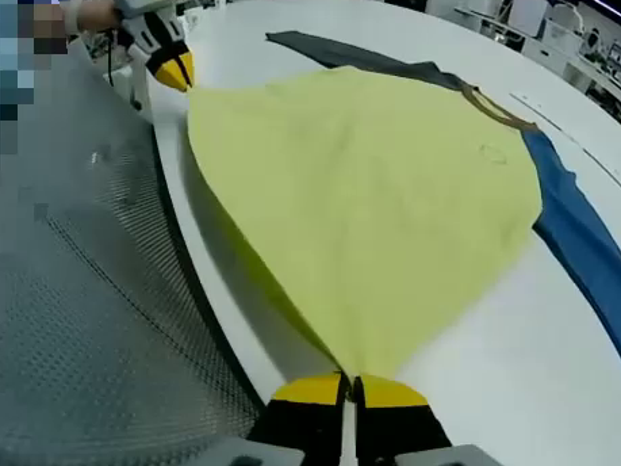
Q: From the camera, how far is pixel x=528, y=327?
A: 14.6 centimeters.
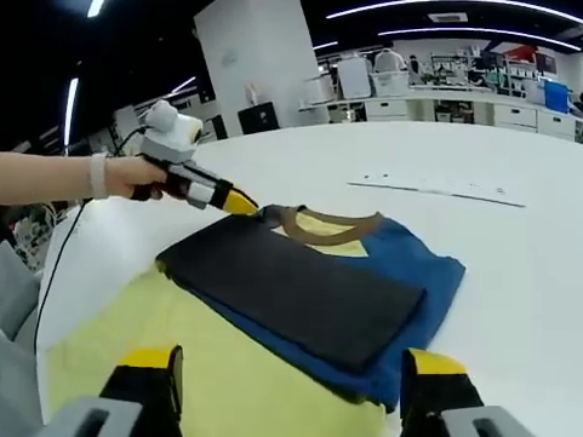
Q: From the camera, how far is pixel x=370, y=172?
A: 45.4 centimeters.
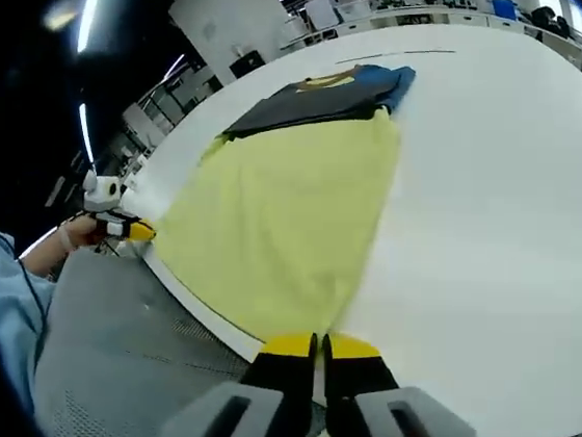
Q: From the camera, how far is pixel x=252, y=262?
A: 17.2 centimeters.
